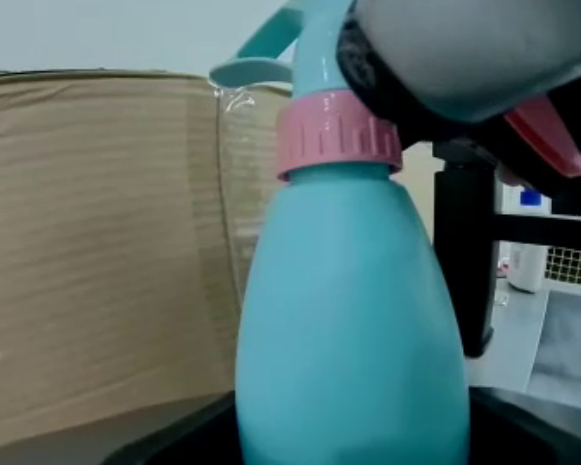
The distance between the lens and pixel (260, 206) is 18 cm.
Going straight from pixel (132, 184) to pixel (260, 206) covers 8 cm.
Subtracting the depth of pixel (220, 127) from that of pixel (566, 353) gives 6 cm.
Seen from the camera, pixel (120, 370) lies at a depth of 13 cm.
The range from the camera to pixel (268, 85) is 18 cm.
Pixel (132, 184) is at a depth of 13 cm.
